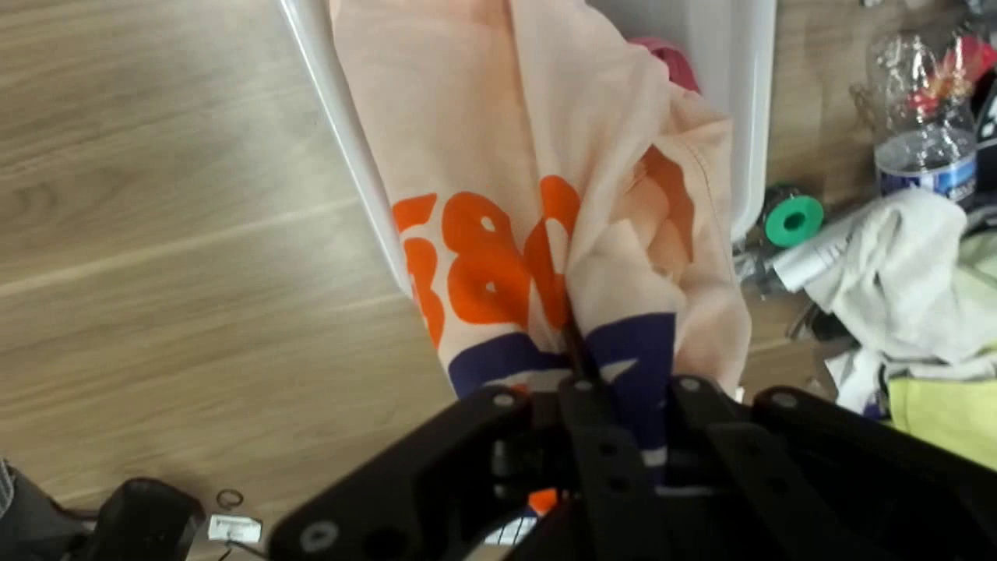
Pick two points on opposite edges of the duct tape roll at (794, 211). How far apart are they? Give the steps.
Real size ~ 5.2 cm
Edges: (786, 247), (798, 190)
Size in the image = sqrt((798 - 786)**2 + (247 - 190)**2) = 58 px
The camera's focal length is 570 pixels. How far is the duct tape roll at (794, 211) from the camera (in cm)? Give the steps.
Depth = focal length * real size / size in the image = 570 * 5.2 / 58 = 51.1 cm
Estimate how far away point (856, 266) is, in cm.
47.3
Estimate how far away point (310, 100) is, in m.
0.437
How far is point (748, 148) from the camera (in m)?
0.384
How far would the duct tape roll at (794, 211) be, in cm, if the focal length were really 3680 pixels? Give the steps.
Depth = focal length * real size / size in the image = 3680 * 5.2 / 58 = 329.9 cm
